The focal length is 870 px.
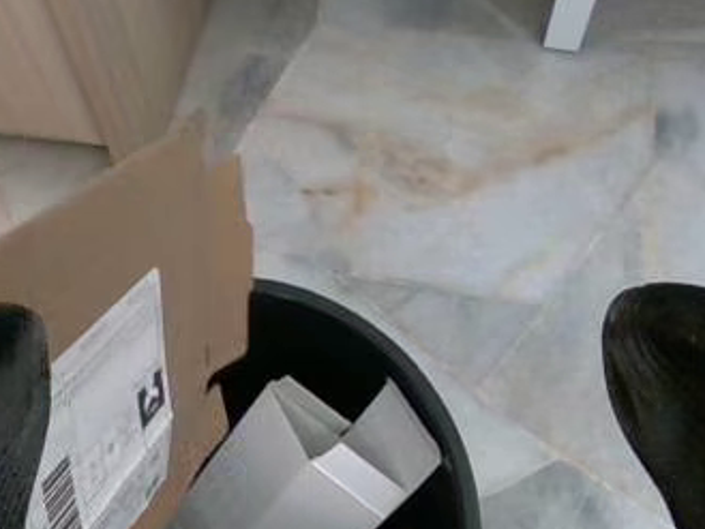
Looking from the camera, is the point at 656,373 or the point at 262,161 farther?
the point at 262,161

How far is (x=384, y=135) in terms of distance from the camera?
893 mm

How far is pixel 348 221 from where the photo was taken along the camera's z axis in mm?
851

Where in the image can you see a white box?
(281, 519)

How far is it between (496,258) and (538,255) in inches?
1.55

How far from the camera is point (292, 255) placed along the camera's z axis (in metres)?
0.836

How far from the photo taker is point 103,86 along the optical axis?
0.722 m

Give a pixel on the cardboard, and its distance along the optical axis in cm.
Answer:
(142, 249), 29.2 cm

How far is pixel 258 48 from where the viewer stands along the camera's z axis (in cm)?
94.2

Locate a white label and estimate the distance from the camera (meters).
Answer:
(97, 446), 0.279 meters

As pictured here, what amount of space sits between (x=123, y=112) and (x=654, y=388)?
73.7cm

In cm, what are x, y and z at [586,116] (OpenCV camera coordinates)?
(22.8, -14.7, 89.9)

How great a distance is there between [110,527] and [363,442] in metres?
0.223

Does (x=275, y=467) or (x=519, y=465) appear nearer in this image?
(x=275, y=467)

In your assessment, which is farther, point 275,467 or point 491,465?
point 491,465

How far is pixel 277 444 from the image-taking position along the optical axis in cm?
52.5

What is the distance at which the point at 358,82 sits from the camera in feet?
3.022

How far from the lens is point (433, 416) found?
0.490 metres

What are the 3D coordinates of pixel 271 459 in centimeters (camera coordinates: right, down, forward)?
(-5.1, 12.0, 52.8)

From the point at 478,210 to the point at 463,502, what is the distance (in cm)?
43.6
